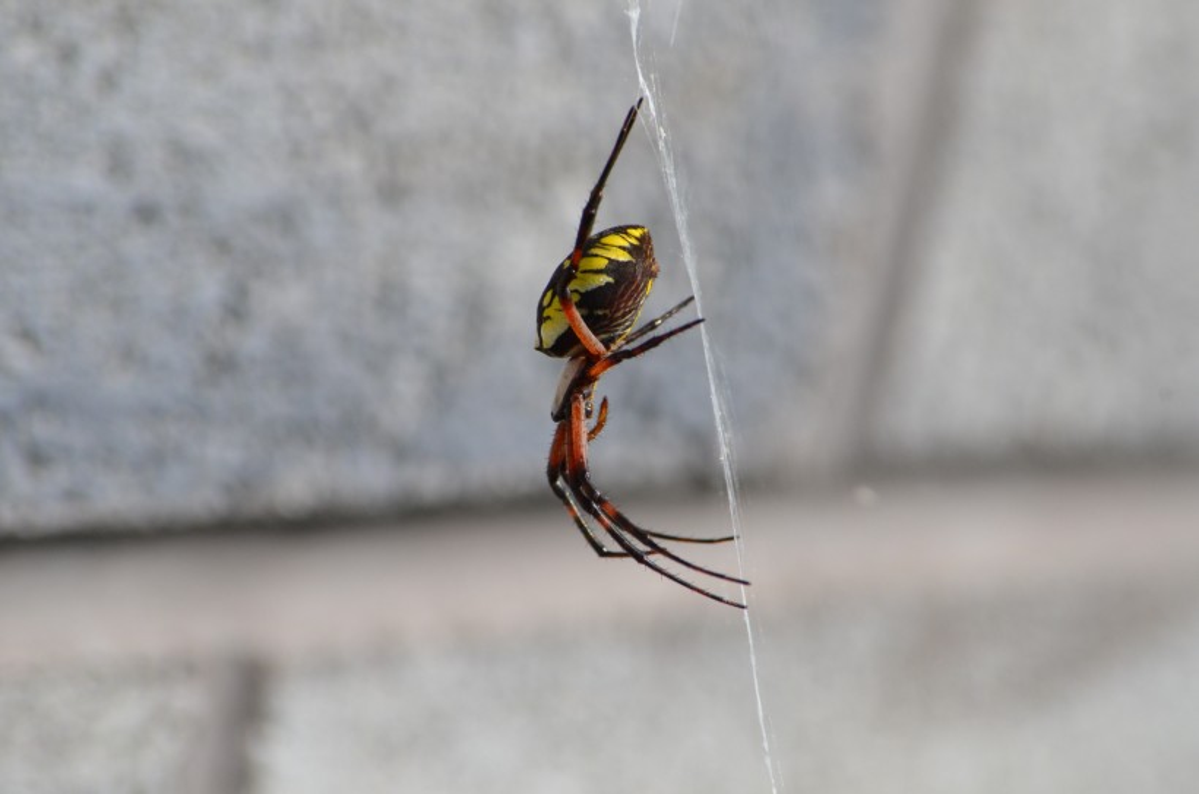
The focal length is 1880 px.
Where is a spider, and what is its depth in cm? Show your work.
Location: (594, 350)
Edge pixels: (620, 556), (629, 108)
Apparent size = √((629 - 620)² + (556 - 108)²) = 448 px
Physical size ≈ 4.0 cm
Depth = focal length × physical size / apparent size = 1880 × 4.0 / 448 = 16.8 cm
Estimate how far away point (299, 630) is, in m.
0.20
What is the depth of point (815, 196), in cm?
21.2
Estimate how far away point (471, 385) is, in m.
0.20
